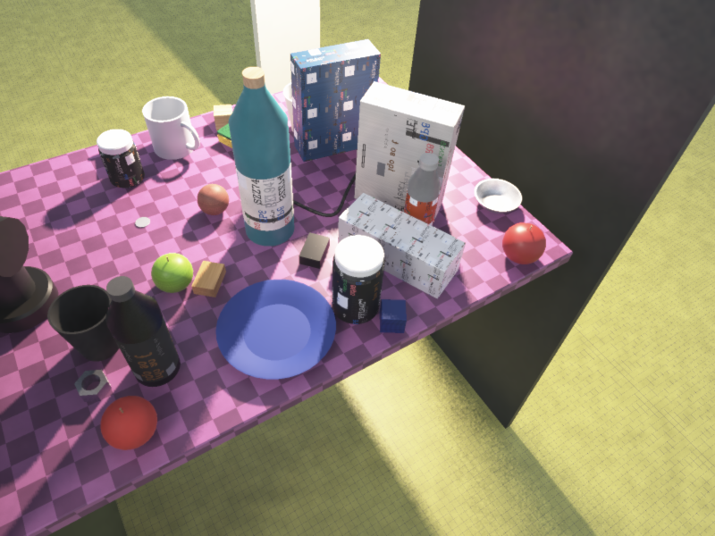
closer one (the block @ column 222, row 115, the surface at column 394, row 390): The block @ column 222, row 115.
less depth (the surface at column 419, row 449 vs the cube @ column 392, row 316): The cube @ column 392, row 316.
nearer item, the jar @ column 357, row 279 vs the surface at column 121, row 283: The surface at column 121, row 283.
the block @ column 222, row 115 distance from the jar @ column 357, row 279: 57cm.
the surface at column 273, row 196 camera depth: 88cm.
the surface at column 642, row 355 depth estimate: 198cm.
